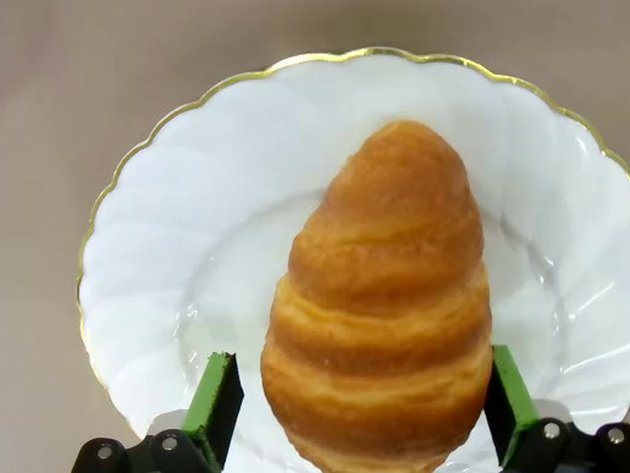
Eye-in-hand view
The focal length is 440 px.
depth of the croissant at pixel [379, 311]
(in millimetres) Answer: I'd say 102 mm.
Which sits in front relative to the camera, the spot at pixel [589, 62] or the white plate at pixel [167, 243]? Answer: The spot at pixel [589, 62].
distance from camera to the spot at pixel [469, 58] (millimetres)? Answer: It's roughly 111 mm from the lens.
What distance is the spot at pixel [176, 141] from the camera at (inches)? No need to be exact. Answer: 5 in.
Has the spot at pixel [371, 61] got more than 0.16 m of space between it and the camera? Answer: No.
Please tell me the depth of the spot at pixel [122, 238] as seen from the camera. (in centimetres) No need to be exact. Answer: It's roughly 13 cm from the lens.
